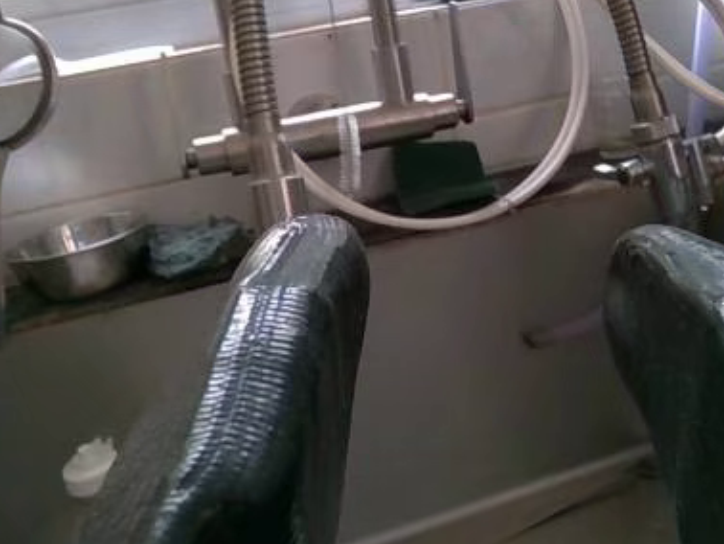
> camera to the point at x=529, y=156 distance pls
57.6 centimeters
> Need depth of the point at x=403, y=261 from the camera.
52.0 centimeters
> Using depth, how far is the point at x=48, y=401 from the point at x=598, y=194?
38.3 centimeters
> The point at x=529, y=156 and the point at x=35, y=232: distance?
34.7 centimeters
> How long would a straight line from the point at x=575, y=340 to the point at x=403, y=261 be?
15.1 centimeters
> depth of the point at x=35, y=232
51.4 centimeters
> the depth at the point at x=48, y=401?
49.7 centimeters
> How far back from the lens is the point at x=418, y=31?
51.2 centimeters
